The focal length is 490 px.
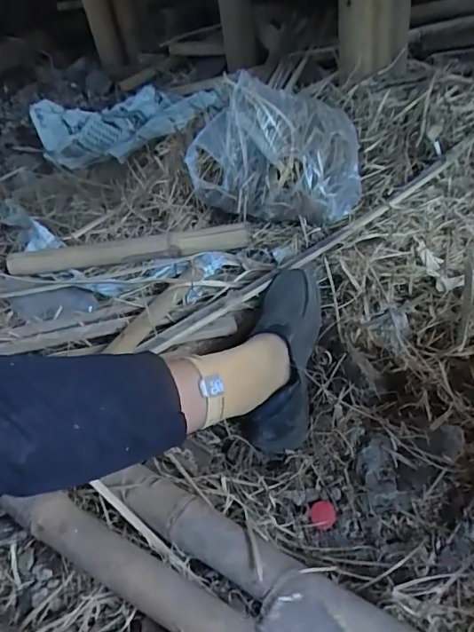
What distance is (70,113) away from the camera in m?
1.240

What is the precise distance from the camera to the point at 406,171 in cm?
92.0

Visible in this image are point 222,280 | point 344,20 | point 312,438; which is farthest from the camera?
point 344,20

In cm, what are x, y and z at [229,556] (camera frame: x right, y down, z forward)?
(-0.7, 23.7, 48.8)

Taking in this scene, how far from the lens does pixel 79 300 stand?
2.822ft

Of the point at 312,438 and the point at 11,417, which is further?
the point at 312,438

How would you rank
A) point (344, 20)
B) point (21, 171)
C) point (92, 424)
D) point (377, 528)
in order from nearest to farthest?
point (92, 424)
point (377, 528)
point (344, 20)
point (21, 171)

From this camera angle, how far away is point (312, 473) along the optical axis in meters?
0.614

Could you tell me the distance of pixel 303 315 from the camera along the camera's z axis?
677mm

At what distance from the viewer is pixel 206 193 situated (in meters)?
0.911

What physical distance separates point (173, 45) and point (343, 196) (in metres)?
0.952

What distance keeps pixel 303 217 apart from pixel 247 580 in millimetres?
586

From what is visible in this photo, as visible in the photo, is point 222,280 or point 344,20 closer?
point 222,280

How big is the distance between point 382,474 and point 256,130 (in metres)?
0.568

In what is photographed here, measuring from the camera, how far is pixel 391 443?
61.1 cm

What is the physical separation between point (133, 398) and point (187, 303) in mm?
286

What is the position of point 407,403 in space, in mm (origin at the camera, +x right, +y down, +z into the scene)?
(221, 113, 639)

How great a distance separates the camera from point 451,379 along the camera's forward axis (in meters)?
0.666

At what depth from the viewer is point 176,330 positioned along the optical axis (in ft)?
2.268

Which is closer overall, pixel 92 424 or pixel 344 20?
pixel 92 424

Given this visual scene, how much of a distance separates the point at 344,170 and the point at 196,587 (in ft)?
2.203

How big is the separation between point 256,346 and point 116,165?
738 millimetres

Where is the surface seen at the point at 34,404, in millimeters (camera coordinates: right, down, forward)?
(-177, 77, 431)
